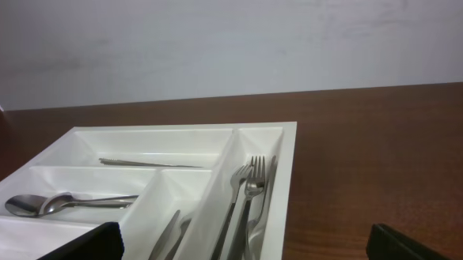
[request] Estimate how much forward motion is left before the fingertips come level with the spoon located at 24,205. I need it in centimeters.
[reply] The spoon located at 24,205: 23.1 centimeters.
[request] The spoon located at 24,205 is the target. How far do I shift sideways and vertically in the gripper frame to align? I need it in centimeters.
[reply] Move the gripper 32.7 centimeters to the left and 17.3 centimeters down.
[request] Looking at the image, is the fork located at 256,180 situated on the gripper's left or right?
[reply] The answer is right.
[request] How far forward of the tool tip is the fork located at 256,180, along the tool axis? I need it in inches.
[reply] It's 8.9 inches.
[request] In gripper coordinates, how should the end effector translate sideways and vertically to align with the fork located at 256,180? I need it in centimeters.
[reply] To line the gripper up with the fork located at 256,180 in its own frame, it should move 1.7 centimeters to the right and 12.4 centimeters down.
